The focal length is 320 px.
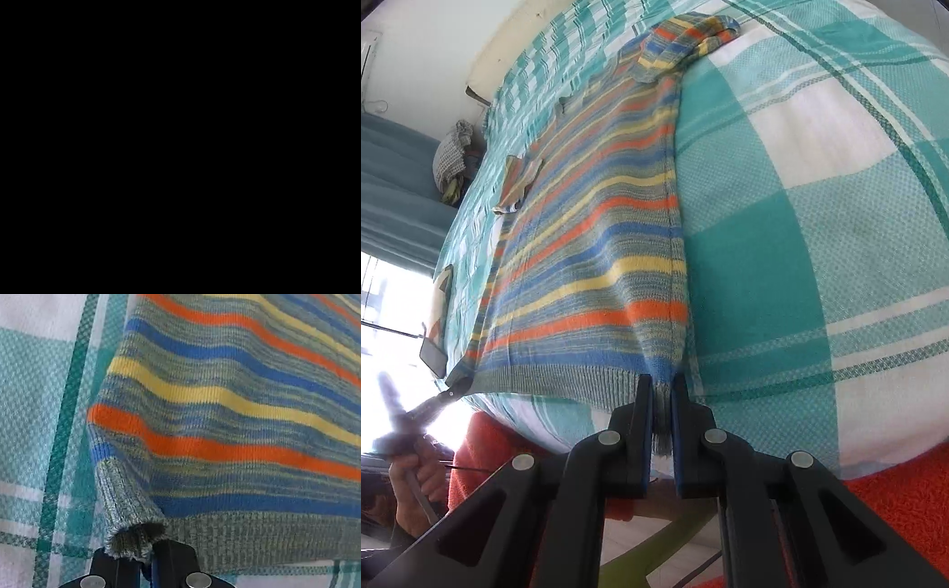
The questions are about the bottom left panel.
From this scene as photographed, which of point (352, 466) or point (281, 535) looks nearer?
point (281, 535)

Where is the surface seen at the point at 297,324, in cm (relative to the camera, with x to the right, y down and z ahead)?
(9.2, -8.8, 22.3)

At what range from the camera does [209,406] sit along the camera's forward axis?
160mm

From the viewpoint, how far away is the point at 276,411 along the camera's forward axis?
7.09 inches

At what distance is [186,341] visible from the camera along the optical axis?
17.1 centimetres

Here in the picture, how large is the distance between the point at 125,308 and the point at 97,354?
3.7 centimetres

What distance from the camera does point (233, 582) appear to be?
5.93 inches

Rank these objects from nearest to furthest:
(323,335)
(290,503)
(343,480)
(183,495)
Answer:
1. (183,495)
2. (290,503)
3. (343,480)
4. (323,335)

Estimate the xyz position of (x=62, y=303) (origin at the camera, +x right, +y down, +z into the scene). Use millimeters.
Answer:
(-61, -73, 150)

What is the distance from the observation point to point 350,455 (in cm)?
20.1

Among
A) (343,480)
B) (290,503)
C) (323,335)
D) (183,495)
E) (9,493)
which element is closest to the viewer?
(9,493)

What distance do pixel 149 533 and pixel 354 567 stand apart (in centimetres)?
17.0

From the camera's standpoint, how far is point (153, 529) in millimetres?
99

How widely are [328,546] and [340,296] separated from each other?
0.837 ft

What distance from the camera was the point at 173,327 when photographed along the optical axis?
0.557ft

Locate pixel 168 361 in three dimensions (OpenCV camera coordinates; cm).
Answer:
(-0.6, -4.1, 16.1)

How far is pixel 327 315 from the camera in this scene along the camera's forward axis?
252 millimetres

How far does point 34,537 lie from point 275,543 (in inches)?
4.68

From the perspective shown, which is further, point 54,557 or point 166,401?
point 166,401

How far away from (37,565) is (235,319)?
175 mm

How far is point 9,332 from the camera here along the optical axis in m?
0.13

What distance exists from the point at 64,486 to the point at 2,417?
0.04 meters

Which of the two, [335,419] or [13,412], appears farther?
[335,419]
